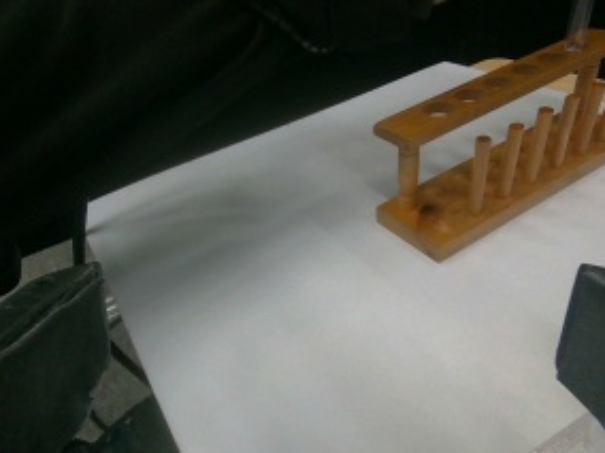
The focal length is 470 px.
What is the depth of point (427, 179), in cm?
41.1
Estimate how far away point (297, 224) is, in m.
0.387
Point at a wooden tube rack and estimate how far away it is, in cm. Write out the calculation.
Location: (444, 211)
Edge pixels: (479, 79), (540, 201)
Span in the image = √((540 − 479)² + (201 − 79)²) = 136 px
Real span ≈ 10.3 cm
Depth = focal length × real span ÷ span in the image = 470 × 10.3 ÷ 136 = 35.6 cm
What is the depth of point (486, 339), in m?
0.270
